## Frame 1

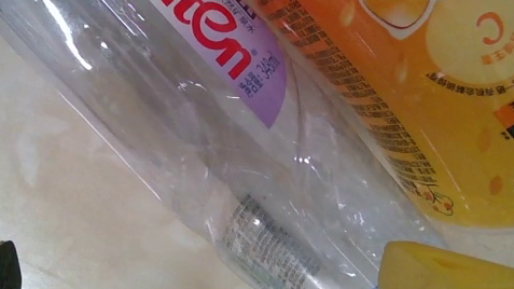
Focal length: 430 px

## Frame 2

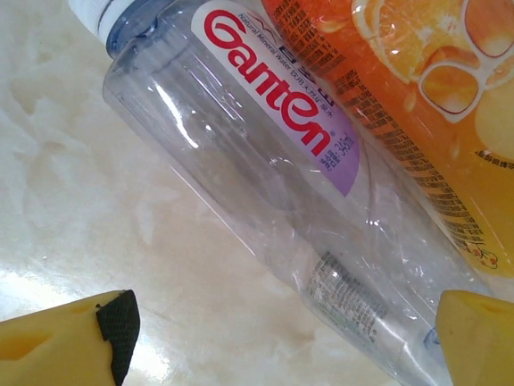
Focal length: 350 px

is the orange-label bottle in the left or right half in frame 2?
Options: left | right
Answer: right
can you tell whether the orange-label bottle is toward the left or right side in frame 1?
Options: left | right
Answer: right
